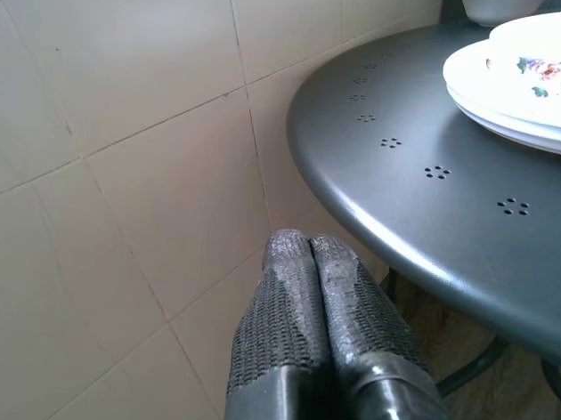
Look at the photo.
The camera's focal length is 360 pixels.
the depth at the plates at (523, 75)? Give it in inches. 11.3 inches
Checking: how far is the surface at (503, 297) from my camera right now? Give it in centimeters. 16.6 centimeters
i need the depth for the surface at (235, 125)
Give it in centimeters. 44.5 centimeters
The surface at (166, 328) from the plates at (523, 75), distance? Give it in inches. 19.0 inches
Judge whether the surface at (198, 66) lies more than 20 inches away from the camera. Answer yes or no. no
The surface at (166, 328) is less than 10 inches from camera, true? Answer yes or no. no
